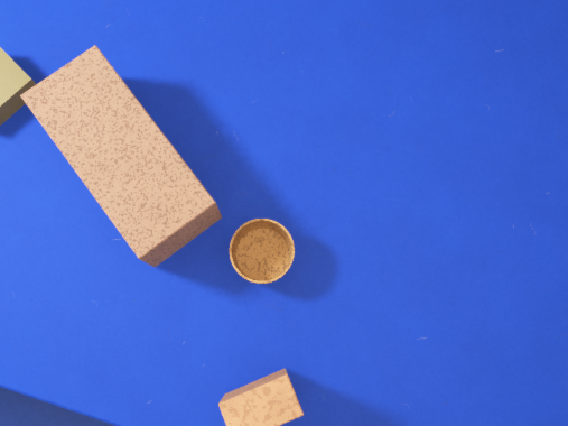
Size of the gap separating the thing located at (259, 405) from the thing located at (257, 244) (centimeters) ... 7
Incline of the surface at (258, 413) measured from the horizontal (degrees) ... 0
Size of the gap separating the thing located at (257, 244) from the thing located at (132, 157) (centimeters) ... 2
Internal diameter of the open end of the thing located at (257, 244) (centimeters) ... 5
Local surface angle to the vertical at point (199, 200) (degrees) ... 90
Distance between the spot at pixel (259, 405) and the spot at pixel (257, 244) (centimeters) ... 13
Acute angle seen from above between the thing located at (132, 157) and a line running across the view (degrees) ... 52
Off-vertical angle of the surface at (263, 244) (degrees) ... 90
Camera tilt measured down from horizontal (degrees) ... 79
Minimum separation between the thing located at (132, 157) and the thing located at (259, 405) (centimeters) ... 11
